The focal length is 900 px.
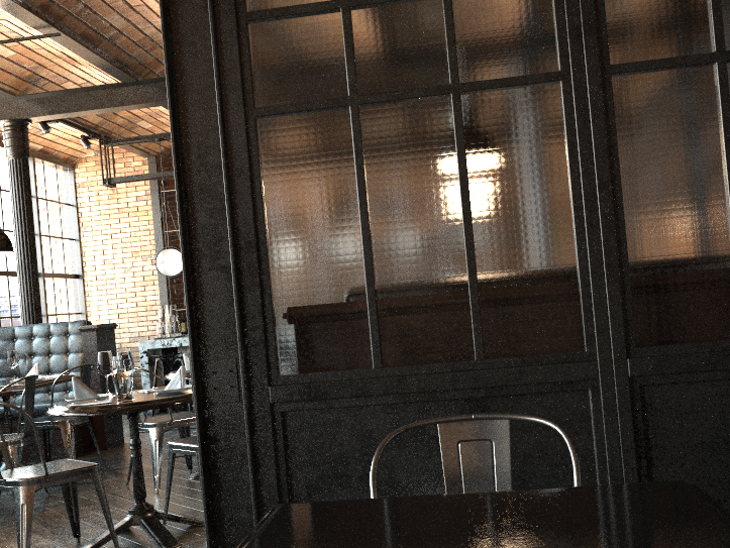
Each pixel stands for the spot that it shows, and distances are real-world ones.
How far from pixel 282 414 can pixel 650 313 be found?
1150mm

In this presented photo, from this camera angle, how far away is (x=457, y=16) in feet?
8.98

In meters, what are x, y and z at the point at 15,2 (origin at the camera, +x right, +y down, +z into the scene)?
(-2.48, -1.93, 6.34)

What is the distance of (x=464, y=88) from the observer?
2.72m

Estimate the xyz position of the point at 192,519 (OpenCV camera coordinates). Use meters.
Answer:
(-0.94, 1.34, 4.84)

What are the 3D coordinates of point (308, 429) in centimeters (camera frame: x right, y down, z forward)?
(-18, 48, 276)

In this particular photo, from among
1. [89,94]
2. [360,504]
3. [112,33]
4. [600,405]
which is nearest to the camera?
[360,504]

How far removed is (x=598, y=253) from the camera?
2652mm

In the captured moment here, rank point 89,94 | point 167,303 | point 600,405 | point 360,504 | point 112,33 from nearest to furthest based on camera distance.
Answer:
point 360,504 → point 600,405 → point 112,33 → point 89,94 → point 167,303

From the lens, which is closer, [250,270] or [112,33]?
[250,270]

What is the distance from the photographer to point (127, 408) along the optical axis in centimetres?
429

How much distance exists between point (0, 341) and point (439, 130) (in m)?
6.75

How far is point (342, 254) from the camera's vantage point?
9.07 ft

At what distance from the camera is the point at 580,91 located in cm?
267

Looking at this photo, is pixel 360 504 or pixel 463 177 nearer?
pixel 360 504

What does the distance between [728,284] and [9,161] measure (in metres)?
7.80

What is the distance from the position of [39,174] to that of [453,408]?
34.7ft

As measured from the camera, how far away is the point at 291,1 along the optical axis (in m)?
2.80

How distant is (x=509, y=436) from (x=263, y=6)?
155cm

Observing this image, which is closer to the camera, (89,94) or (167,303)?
(89,94)

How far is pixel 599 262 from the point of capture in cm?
265

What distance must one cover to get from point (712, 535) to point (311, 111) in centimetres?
183

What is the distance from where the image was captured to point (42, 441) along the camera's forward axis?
7711mm
